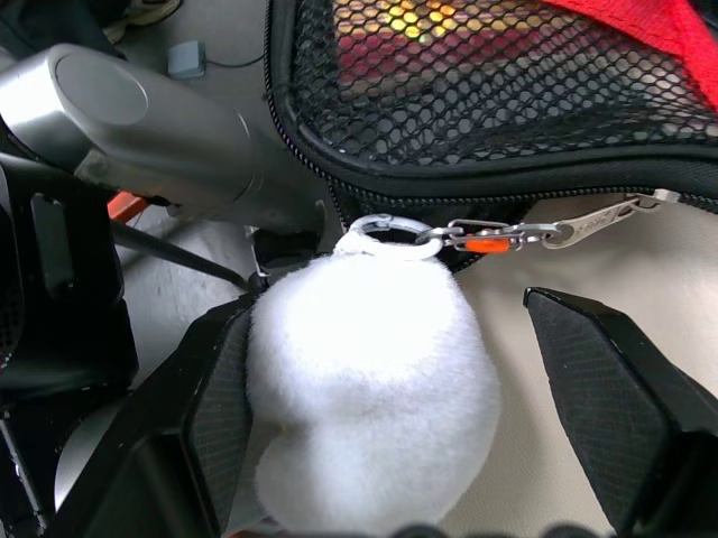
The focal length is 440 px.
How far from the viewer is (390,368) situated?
0.082 metres

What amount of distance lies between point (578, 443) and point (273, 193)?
398 millimetres

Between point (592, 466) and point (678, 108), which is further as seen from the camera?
point (678, 108)

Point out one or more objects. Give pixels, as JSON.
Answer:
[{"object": "small chain", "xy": [511, 234]}, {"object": "black mesh pocket", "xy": [494, 79]}]

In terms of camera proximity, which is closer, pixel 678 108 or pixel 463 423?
pixel 463 423

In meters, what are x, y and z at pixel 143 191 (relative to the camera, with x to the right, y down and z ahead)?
(-0.158, -0.060, 0.327)

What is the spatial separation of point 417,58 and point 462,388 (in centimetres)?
8.8

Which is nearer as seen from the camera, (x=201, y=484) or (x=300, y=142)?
(x=201, y=484)

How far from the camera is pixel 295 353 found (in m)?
0.082

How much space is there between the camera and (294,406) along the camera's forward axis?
0.081 meters

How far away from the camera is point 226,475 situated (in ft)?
0.237

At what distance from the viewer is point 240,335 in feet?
0.272

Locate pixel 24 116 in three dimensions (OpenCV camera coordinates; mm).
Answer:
(-187, -88, 246)

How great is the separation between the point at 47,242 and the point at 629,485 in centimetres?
25.8

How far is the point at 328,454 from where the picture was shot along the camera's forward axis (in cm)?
8.0

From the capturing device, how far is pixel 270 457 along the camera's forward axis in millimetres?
84

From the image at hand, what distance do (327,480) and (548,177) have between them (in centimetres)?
8.4

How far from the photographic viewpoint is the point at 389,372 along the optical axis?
0.267 feet
